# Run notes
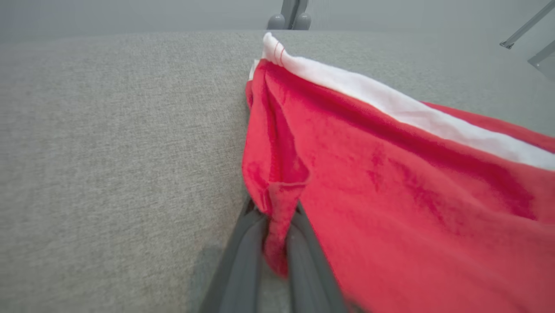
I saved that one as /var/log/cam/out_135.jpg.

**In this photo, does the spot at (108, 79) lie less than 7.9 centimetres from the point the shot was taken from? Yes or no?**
No.

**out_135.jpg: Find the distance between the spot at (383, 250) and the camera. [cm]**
10.3

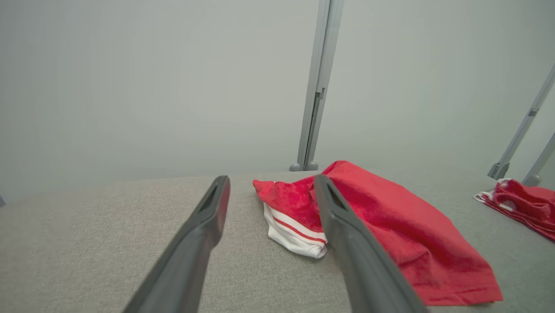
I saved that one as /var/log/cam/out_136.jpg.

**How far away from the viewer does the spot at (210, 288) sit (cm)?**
21.2

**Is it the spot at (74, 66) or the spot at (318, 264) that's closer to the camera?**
spot at (318, 264)

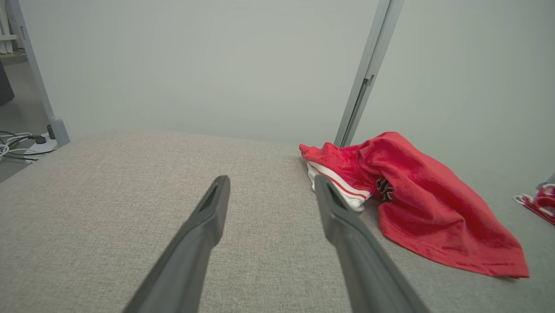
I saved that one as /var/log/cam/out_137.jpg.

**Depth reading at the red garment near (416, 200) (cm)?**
22.4

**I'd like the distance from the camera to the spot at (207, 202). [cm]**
8.7

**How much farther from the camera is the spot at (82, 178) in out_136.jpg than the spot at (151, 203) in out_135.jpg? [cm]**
52.8

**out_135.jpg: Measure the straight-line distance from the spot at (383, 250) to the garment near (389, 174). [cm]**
4.6

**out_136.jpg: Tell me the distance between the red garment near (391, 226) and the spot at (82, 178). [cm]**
82.7

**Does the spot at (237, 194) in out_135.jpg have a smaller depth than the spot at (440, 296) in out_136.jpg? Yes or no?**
Yes.

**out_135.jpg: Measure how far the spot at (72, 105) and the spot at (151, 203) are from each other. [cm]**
8.7

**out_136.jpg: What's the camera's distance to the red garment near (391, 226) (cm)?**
21.4

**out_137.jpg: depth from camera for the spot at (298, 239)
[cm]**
23.2

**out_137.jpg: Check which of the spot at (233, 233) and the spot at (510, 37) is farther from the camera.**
spot at (510, 37)

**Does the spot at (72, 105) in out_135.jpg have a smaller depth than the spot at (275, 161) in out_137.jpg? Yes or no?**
Yes.

